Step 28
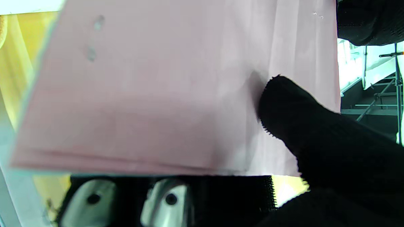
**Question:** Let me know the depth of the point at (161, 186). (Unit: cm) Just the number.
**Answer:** 6.9

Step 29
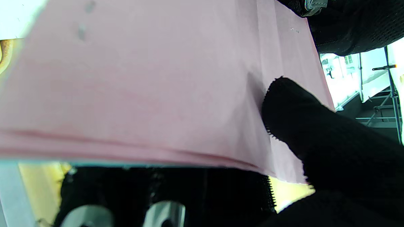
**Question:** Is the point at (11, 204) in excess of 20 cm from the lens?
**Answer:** yes

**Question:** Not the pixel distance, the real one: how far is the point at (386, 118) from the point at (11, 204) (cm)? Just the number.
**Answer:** 600.7

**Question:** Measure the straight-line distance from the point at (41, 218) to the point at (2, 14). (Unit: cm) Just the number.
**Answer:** 36.0

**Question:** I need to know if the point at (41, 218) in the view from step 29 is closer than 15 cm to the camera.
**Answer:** no

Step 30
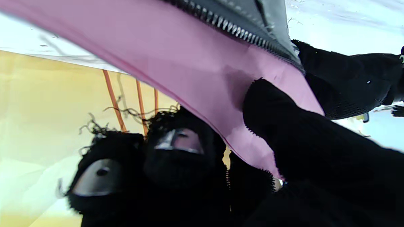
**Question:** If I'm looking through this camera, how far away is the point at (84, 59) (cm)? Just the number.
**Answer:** 41.1

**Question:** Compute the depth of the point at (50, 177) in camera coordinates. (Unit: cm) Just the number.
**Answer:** 32.9

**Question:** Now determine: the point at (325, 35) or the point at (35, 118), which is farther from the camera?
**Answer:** point at (325, 35)

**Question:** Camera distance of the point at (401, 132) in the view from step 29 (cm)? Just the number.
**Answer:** 112.0

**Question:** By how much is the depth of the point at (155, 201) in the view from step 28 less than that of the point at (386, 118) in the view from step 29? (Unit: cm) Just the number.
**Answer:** 413.1

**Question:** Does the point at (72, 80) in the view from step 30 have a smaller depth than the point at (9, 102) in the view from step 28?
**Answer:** no

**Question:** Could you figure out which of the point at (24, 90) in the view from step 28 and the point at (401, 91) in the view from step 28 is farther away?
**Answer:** point at (401, 91) in the view from step 28

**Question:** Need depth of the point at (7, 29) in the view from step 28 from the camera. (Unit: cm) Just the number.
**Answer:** 33.9

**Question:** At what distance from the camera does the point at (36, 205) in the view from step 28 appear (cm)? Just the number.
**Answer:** 32.9

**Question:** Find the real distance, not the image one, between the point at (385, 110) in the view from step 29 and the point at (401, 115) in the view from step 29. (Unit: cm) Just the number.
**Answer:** 433.9

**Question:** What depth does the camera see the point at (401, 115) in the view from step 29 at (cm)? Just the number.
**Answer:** 111.8

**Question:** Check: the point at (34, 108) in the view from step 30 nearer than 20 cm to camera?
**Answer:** no

